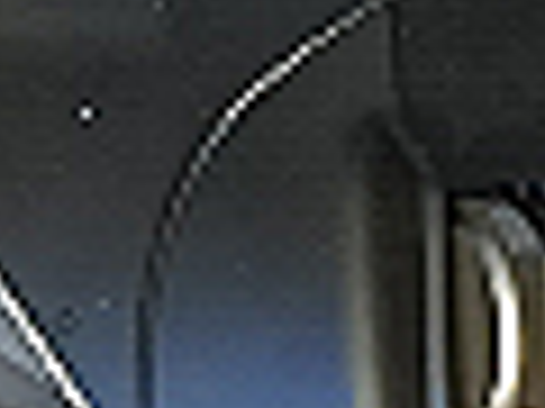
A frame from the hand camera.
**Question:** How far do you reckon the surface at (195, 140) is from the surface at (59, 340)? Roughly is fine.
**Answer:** 12 centimetres

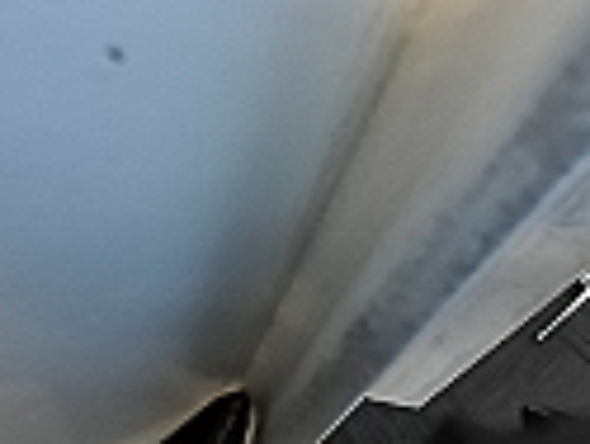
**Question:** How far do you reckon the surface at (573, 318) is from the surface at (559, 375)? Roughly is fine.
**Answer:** 32 centimetres

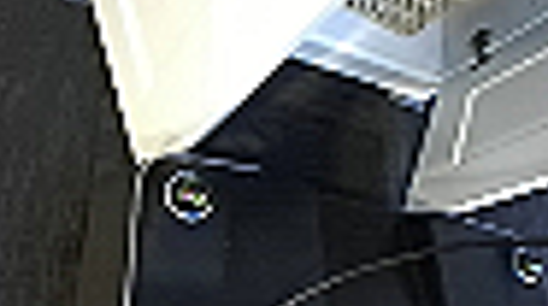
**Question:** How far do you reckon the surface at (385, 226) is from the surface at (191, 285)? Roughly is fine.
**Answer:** 35 centimetres

